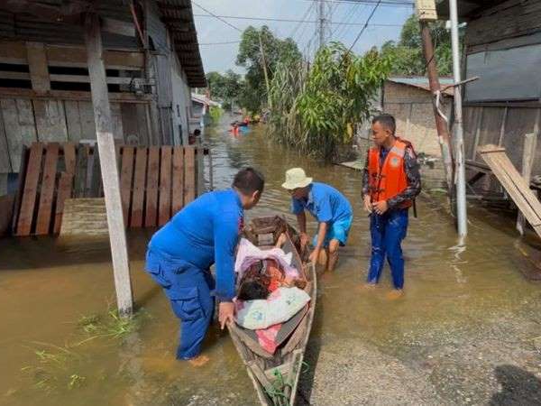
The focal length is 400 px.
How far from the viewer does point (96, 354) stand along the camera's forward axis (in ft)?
12.8

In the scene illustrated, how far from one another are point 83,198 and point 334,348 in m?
5.34

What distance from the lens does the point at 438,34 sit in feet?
84.8

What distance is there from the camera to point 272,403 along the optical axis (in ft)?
8.61

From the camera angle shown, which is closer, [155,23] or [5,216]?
[5,216]

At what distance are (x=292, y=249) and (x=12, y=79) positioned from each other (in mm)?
6313

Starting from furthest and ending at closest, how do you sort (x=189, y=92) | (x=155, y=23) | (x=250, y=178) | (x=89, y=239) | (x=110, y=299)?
(x=189, y=92)
(x=155, y=23)
(x=89, y=239)
(x=110, y=299)
(x=250, y=178)

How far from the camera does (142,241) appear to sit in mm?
6786

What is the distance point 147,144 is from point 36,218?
2.35 metres

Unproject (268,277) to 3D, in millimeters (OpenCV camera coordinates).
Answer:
(-23, 808, 4357)

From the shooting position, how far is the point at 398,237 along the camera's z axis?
14.6 feet

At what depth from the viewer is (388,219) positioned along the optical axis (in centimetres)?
449

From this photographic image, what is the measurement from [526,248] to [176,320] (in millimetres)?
5388

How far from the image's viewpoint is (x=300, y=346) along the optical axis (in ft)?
10.1

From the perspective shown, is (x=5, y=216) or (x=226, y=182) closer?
(x=5, y=216)

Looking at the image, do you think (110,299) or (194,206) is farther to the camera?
(110,299)

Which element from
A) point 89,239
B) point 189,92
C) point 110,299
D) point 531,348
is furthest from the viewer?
point 189,92

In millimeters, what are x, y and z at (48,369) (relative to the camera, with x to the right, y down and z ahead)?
(-2028, 1519, 3702)

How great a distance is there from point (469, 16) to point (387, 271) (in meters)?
6.43

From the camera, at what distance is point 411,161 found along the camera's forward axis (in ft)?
13.8

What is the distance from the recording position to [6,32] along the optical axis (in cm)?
694

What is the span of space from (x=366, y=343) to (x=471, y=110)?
7123 millimetres

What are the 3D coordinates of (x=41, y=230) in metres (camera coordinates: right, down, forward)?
(-3.92, 0.47, 6.96)
